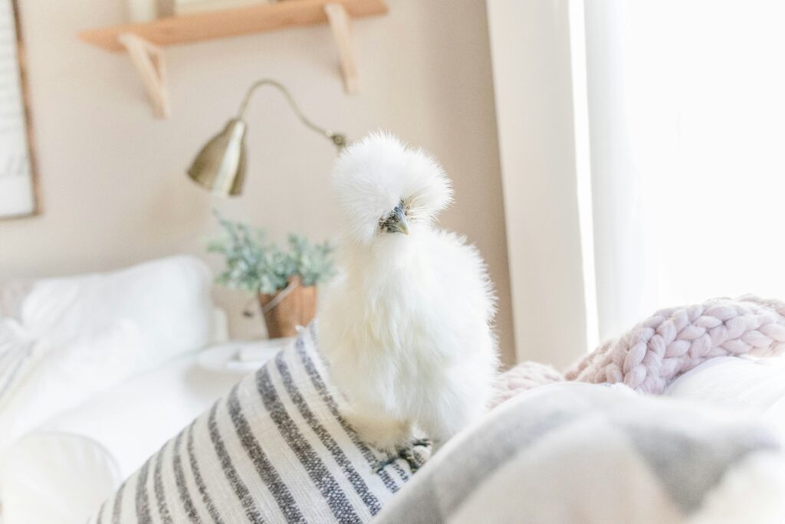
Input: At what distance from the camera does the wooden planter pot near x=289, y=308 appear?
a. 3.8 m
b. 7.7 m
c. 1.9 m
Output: c
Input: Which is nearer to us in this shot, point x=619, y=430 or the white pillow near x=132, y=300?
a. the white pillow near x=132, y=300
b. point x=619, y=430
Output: b
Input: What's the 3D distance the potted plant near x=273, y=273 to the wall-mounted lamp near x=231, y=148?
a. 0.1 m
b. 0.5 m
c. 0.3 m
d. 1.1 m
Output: c
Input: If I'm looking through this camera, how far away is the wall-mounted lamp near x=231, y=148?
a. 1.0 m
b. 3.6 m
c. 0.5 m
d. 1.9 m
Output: d
